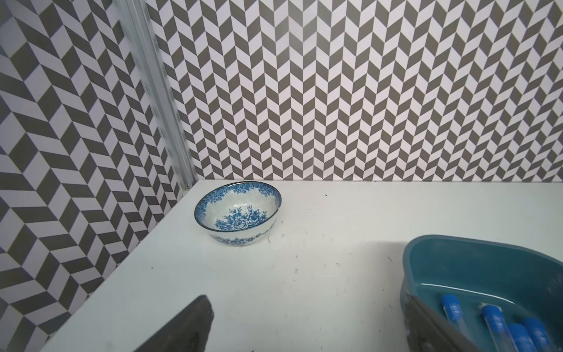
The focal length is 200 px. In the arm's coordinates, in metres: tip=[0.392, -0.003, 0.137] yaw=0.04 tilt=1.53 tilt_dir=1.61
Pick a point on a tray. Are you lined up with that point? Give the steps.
Tray: pixel (457, 252)
Where the gripper would land if lowered straight down: below the picture
Error right in the picture ≈ 0.181 m
Error up in the picture ≈ 0.105 m
Picture right, in the arm's axes = (cos(yaw), sin(yaw)) = (cos(0.04), sin(0.04)) = (0.999, 0.040)
Picture up, in the arm's axes = (-sin(yaw), cos(yaw)) = (-0.040, 0.999)
Move = error right × picture right + error up × picture up = 0.181 × (0.999, 0.040) + 0.105 × (-0.040, 0.999) = (0.177, 0.112) m
Goal = tip + move = (0.392, -0.003) + (0.177, 0.112) = (0.569, 0.109) m
Length of the move = √(0.177² + 0.112²) = 0.209 m
Lined up (within 0.02 m)? 0.209 ≥ 0.02, so no
